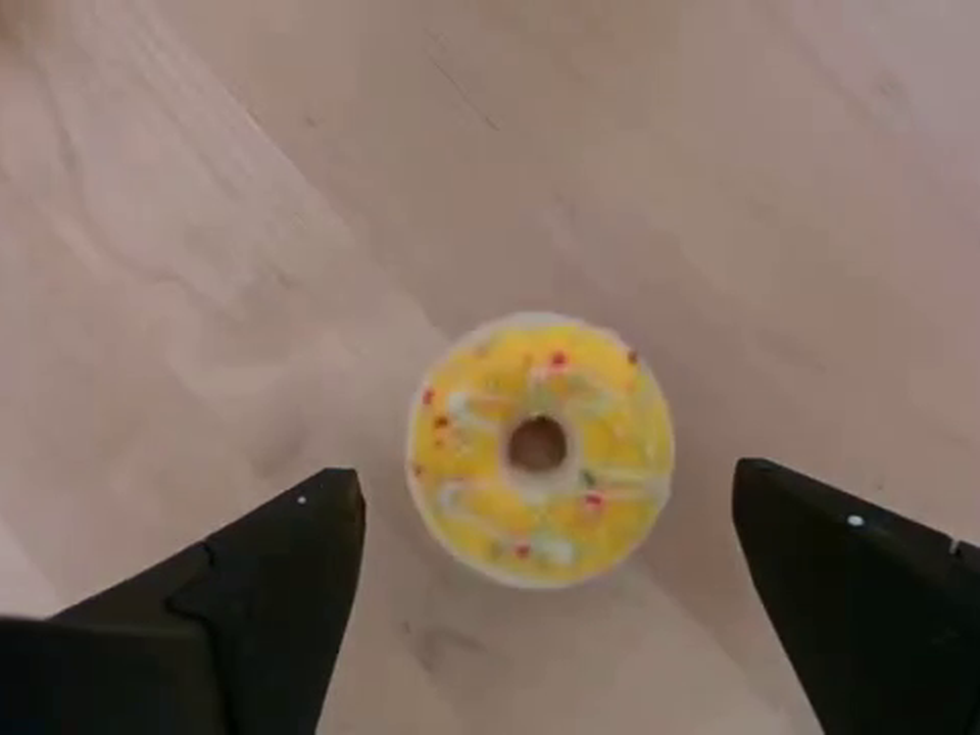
The fingertips would draw even with the yellow sprinkled donut at <537, 415> after a forward move of 0.4 in.
In the wrist camera view, aligning the jaws with the yellow sprinkled donut at <537, 415> takes a move of 0.1 in to the left and 0.3 in up.
